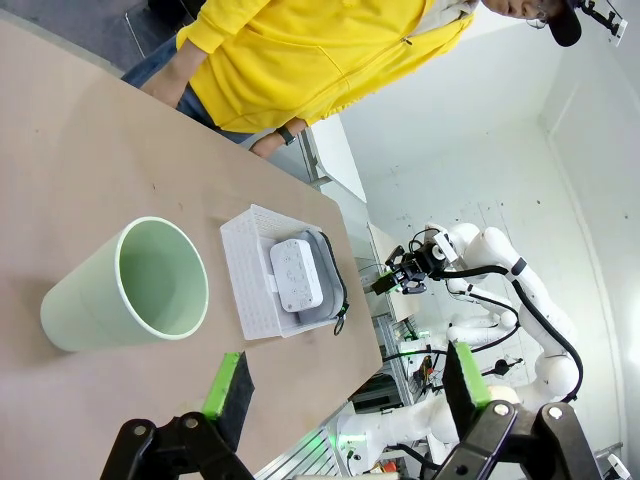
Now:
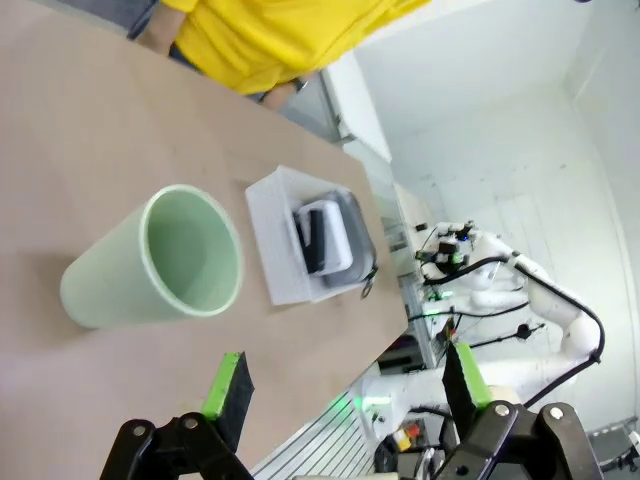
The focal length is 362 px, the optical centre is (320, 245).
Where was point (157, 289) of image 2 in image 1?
[130, 311]
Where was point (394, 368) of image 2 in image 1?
[370, 408]
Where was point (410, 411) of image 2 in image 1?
[386, 448]
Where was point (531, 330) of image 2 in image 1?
[509, 365]
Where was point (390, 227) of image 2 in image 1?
[365, 267]
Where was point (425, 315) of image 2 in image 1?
[401, 354]
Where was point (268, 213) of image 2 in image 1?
[241, 250]
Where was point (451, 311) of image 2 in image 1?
[427, 350]
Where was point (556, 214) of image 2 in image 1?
[532, 250]
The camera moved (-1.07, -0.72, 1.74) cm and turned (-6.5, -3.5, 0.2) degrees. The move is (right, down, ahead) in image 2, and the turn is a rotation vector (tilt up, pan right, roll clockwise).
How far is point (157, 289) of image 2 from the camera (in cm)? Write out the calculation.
Match in image 1: (130, 311)
Lens distortion: too large to triangulate
Depth ≈ 18.5 cm
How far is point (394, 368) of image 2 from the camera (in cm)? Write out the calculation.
Match in image 1: (370, 408)
Lens distortion: too large to triangulate
Depth ≈ 241.0 cm
